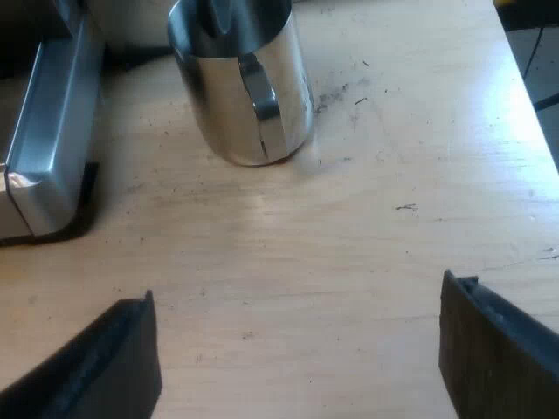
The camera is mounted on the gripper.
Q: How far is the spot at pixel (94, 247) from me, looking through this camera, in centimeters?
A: 34.1 centimeters from the camera.
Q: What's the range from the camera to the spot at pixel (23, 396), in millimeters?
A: Maybe 71 millimeters.
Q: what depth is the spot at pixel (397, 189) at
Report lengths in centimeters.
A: It's roughly 32.9 centimeters from the lens.
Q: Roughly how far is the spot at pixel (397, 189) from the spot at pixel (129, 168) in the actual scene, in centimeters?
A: About 18.4 centimeters apart.
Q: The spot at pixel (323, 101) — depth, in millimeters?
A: Estimated at 380 millimeters.
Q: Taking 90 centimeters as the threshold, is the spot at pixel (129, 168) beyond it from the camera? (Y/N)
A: N
